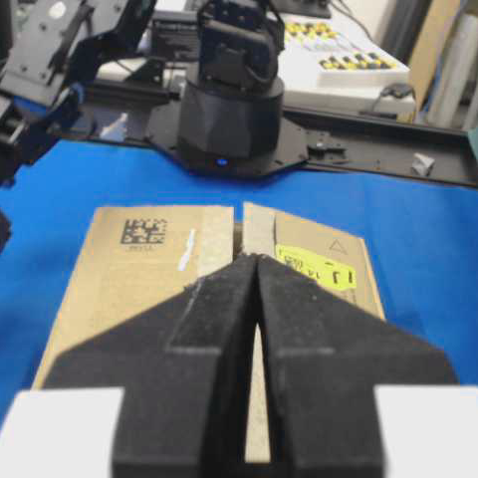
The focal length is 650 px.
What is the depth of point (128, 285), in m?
0.414
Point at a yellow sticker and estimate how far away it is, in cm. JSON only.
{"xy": [330, 273], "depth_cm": 45.8}
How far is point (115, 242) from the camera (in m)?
0.450
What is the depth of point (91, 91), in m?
0.924
